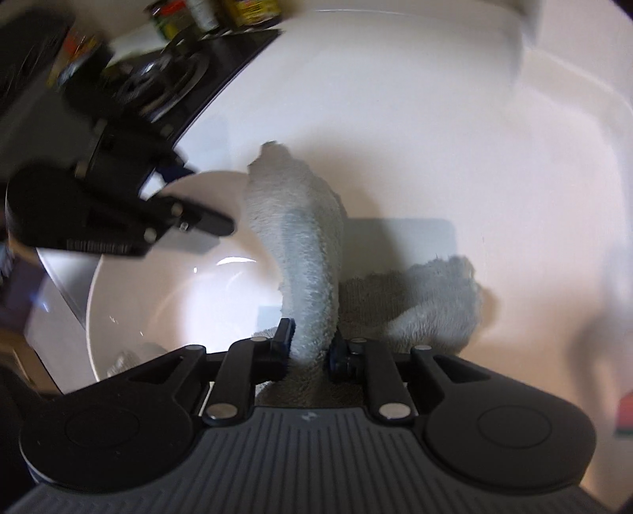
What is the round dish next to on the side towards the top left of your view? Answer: The dish is next to a black stovetop.
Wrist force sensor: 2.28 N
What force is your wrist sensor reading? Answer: My wrist force sensor reads 2.28 N.
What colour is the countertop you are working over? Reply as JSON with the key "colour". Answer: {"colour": "white"}
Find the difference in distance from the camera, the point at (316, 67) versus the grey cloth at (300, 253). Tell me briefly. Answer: Around 7.3 inches, I think.
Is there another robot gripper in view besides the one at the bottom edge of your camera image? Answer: Yes, another black gripper is visible on the left.
